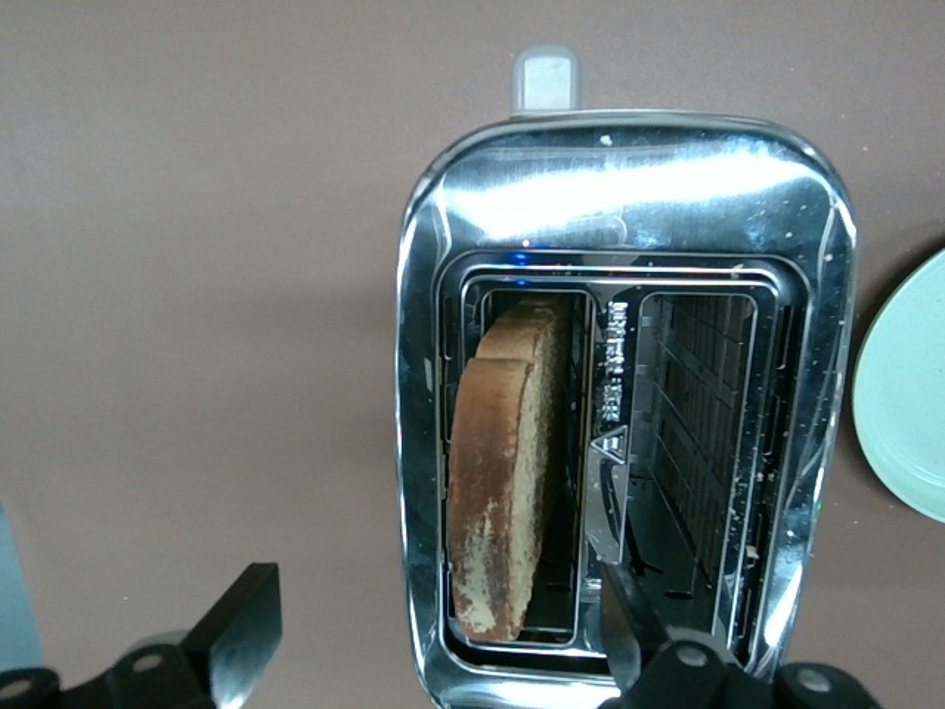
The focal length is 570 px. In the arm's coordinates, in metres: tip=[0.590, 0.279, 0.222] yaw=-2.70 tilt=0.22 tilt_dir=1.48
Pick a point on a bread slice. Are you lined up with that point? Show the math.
Bread slice: pixel (507, 417)
Spot straight below the gripper: (443, 569)
Gap right in the image ≈ 0.018 m
Gap up in the image ≈ 0.046 m
Image right, in the arm's axes = (cos(yaw), sin(yaw)) = (cos(-2.70), sin(-2.70)) = (-0.904, -0.427)
Image up, in the arm's axes = (-sin(yaw), cos(yaw)) = (0.427, -0.904)
Move = gap right × image right + gap up × image up = 0.018 × (-0.904, -0.427) + 0.046 × (0.427, -0.904) = (0.003, -0.049) m
Goal = tip + move = (0.590, 0.279) + (0.003, -0.049) = (0.593, 0.230) m
Distance to move = √(0.003² + (-0.049)²) = 0.049 m
Lined up (within 0.02 m)? 0.049 ≥ 0.02, so no
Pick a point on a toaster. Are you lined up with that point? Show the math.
Toaster: pixel (694, 235)
Spot straight below the gripper: (443, 569)
Gap right in the image ≈ 0.074 m
Gap up in the image ≈ 0.092 m
Image right, in the arm's axes = (cos(yaw), sin(yaw)) = (cos(-2.70), sin(-2.70)) = (-0.904, -0.427)
Image up, in the arm's axes = (-sin(yaw), cos(yaw)) = (0.427, -0.904)
Move = gap right × image right + gap up × image up = 0.074 × (-0.904, -0.427) + 0.092 × (0.427, -0.904) = (-0.028, -0.115) m
Goal = tip + move = (0.590, 0.279) + (-0.028, -0.115) = (0.562, 0.164) m
Distance to move = √((-0.028)² + (-0.115)²) = 0.118 m
Lined up (within 0.02 m)? 0.118 ≥ 0.02, so no
